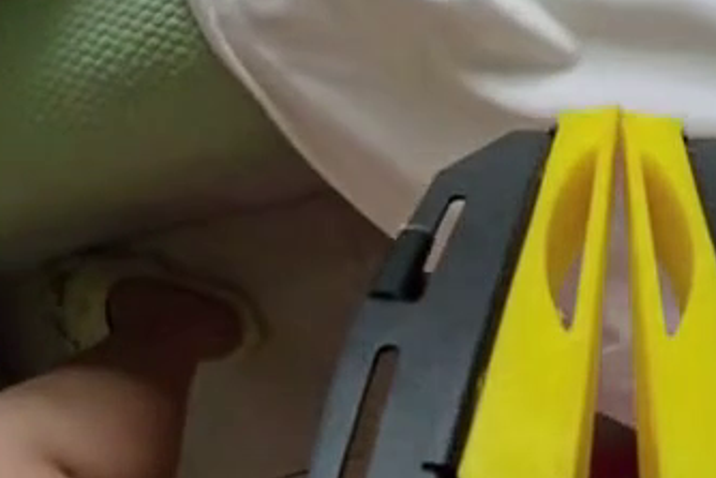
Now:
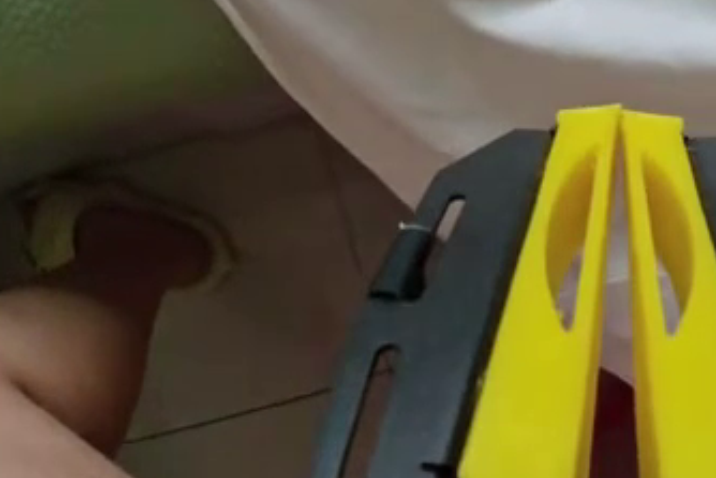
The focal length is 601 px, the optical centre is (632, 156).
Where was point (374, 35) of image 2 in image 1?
[397, 117]
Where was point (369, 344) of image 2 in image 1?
on the gripper
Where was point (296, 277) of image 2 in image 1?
[326, 347]
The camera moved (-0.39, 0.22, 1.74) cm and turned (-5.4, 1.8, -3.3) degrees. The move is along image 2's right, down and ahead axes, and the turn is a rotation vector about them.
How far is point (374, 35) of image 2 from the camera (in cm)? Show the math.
In image 1: (397, 117)
Lens distortion: too large to triangulate
Depth: about 24.1 cm
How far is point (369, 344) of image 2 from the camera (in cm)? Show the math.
In image 1: it moves with the camera, so can't triangulate
Depth: about 7.5 cm
